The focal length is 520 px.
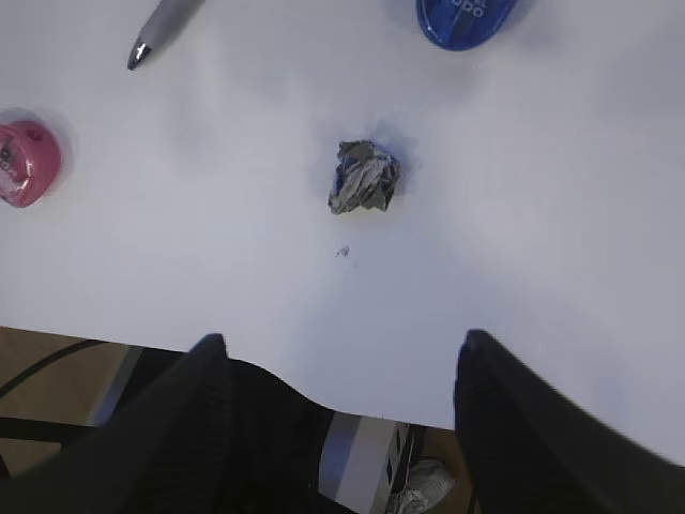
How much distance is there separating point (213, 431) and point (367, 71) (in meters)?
0.172

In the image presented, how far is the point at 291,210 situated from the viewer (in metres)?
0.259

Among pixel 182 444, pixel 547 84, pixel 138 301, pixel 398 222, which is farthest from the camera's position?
pixel 138 301

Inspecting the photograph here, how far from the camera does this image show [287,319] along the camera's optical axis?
280 mm

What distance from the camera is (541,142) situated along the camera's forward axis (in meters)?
0.226

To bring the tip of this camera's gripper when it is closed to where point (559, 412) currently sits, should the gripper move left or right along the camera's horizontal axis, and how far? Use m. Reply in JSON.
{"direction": "right", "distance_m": 0.035}

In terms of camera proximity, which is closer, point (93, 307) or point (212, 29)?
point (212, 29)

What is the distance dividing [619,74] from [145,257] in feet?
0.790

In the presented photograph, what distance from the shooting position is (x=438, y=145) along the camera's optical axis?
0.235 m

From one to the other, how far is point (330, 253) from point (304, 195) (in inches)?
1.25

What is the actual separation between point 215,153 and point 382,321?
118 millimetres

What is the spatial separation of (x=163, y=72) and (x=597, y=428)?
9.21 inches

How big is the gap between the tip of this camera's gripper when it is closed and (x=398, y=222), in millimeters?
136

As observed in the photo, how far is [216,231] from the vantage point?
0.887 feet

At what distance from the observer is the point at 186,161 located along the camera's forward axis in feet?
0.855

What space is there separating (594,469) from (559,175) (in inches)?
7.13

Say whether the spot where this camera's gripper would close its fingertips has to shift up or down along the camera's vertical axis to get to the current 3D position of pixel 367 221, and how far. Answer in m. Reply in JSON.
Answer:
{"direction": "up", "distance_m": 0.033}

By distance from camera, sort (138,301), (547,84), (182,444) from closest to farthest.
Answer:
(182,444), (547,84), (138,301)

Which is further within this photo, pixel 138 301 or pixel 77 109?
pixel 138 301

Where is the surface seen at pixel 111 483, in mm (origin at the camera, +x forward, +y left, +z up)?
(66, 29, -31)

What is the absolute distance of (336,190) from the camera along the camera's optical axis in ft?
0.773

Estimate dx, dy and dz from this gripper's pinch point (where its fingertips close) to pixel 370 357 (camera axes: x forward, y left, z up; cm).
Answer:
(15.7, -1.5, -3.8)

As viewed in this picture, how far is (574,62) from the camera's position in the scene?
0.214 meters

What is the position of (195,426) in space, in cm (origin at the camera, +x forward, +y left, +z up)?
(9.4, 2.6, -3.4)

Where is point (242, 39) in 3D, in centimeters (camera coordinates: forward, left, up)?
(23.6, 4.5, 8.8)

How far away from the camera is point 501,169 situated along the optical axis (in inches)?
9.17

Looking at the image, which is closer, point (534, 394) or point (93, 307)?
point (534, 394)
